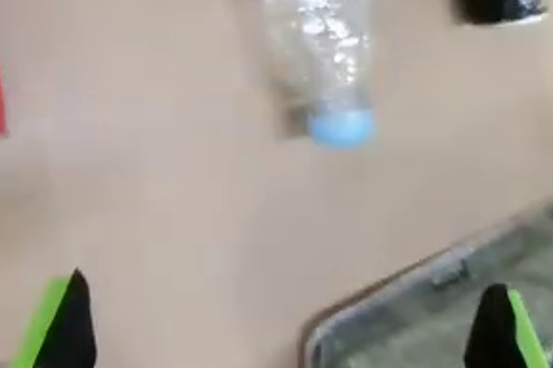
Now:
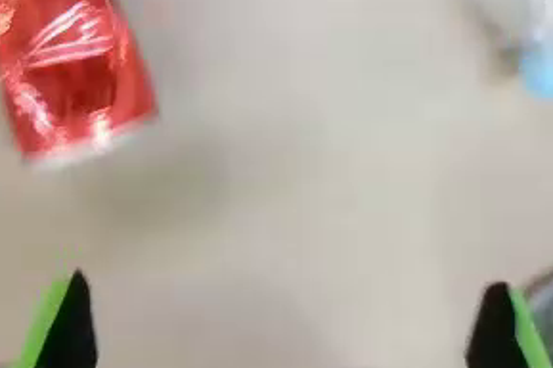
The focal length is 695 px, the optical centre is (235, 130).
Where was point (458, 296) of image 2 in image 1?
[251, 324]
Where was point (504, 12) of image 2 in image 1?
[298, 74]
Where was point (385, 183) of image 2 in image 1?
[190, 218]
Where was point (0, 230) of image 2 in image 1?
out of view
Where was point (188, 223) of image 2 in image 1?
[18, 242]
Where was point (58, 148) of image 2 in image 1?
out of view
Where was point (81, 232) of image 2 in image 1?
out of view
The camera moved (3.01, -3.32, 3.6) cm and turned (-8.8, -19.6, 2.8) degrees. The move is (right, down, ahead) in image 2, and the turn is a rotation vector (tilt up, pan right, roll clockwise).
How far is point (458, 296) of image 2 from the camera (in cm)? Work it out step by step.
In image 1: (251, 324)
Lens distortion: too large to triangulate
Estimated depth ≈ 31.3 cm
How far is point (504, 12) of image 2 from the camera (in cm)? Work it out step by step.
In image 1: (298, 74)
Lens distortion: too large to triangulate
Estimated depth ≈ 26.3 cm
